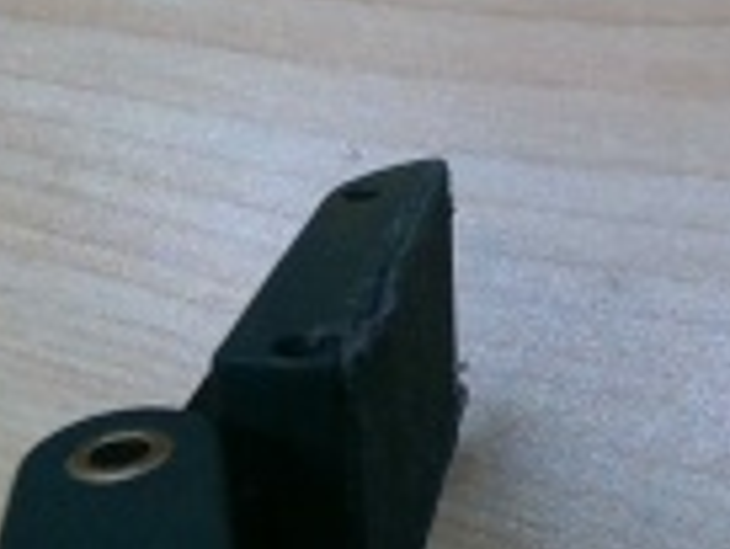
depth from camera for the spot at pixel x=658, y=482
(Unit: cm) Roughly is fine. 11 centimeters
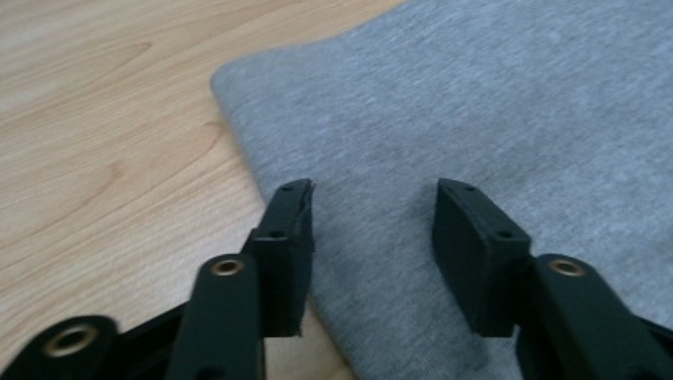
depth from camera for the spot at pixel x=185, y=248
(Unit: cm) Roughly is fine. 12 centimeters
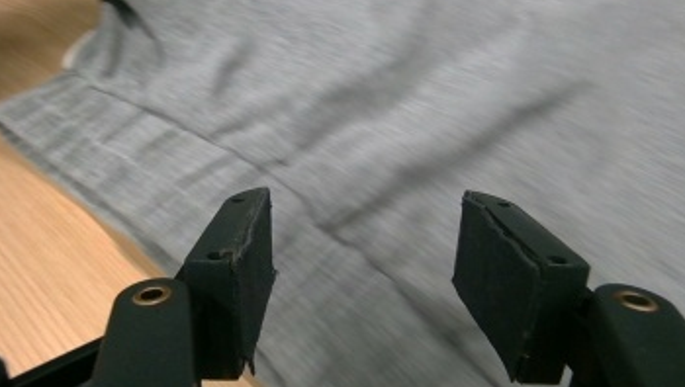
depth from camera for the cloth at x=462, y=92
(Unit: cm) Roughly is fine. 19 centimeters
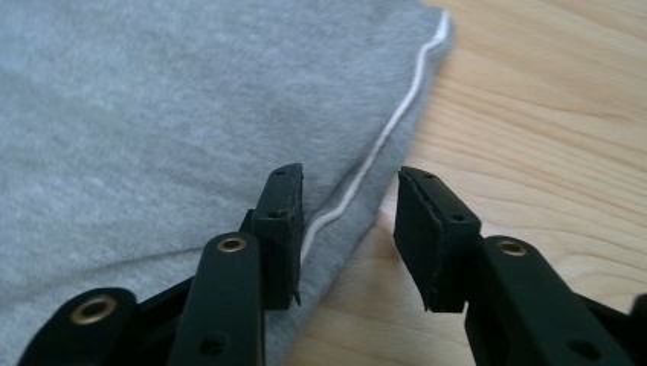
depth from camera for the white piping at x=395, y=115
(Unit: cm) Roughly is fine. 12 centimeters
